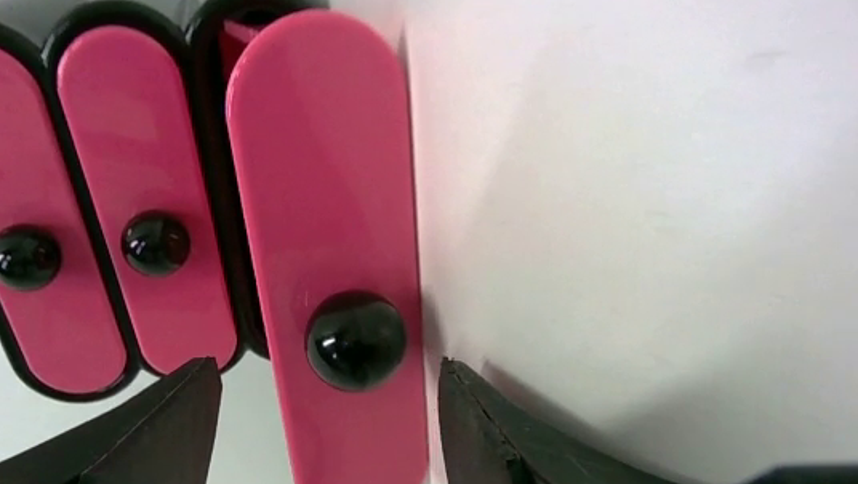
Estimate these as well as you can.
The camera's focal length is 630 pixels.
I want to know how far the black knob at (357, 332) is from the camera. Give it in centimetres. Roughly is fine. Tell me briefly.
From the viewpoint of this photo, the black knob at (357, 332) is 18 centimetres away.
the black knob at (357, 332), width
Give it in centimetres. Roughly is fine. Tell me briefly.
The width across the black knob at (357, 332) works out to 3 centimetres.
